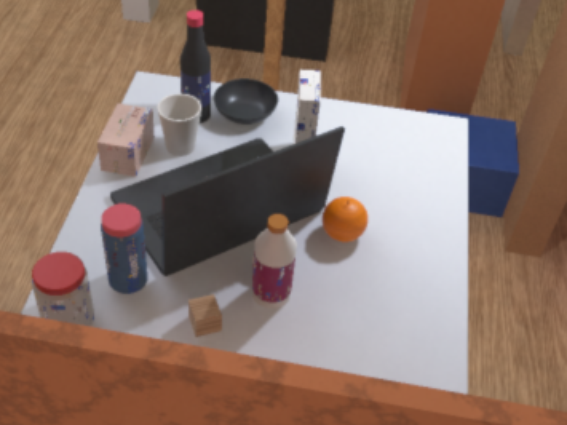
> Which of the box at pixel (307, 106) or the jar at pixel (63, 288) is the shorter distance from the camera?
The jar.
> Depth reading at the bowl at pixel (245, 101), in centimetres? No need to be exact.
165 cm.
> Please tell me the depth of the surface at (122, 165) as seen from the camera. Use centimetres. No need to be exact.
146 cm.
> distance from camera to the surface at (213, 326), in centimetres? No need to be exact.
123 cm.
